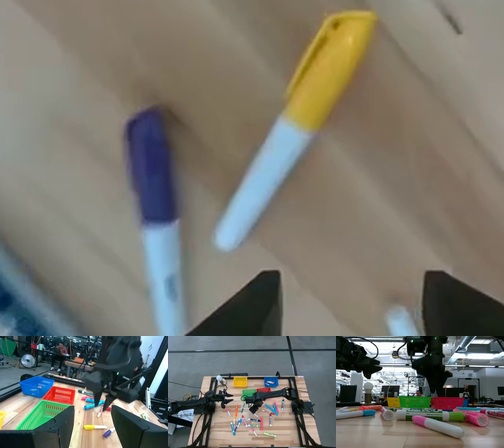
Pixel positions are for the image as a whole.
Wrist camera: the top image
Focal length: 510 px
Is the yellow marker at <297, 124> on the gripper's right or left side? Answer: Left.
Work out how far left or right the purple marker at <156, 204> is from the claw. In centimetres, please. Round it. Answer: Just about 6 centimetres to the left.
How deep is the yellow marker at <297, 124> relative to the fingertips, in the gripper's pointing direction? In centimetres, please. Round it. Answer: Close to 6 centimetres.
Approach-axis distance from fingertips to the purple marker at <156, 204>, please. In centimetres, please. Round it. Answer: 6 centimetres along the approach axis.
